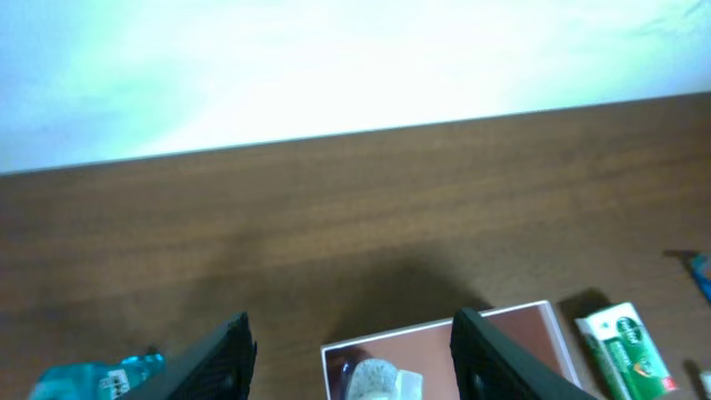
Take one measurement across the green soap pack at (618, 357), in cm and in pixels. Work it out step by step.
True size ≈ 5.9 cm
Edges: (600, 367), (651, 341)
Apparent size = √((651 − 600)² + (367 − 341)²) = 57 px
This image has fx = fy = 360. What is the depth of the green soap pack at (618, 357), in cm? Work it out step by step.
Distance = focal length × true size ÷ apparent size = 360 × 5.9 ÷ 57 = 37.3 cm
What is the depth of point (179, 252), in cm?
37.6
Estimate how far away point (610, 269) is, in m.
0.416
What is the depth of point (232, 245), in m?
0.383
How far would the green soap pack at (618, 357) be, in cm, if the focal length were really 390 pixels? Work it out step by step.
Distance = focal length × true size ÷ apparent size = 390 × 5.9 ÷ 57 = 40.4 cm
